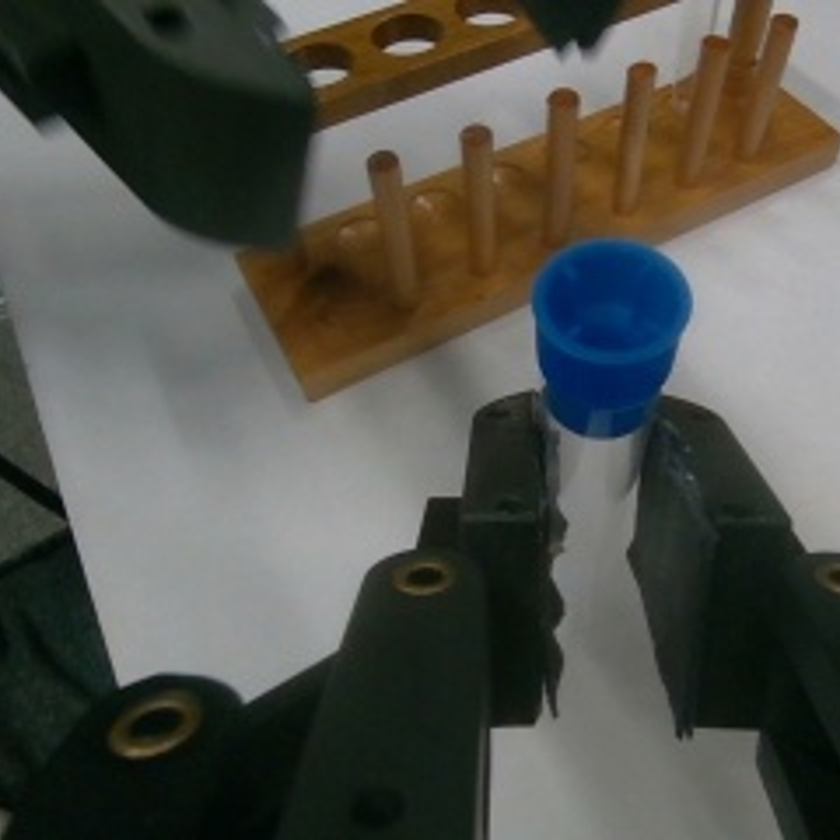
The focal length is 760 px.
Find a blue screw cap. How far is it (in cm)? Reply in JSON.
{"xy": [610, 341], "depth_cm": 6.8}
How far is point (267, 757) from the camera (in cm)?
6.2
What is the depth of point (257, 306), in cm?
28.5
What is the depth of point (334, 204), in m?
0.316
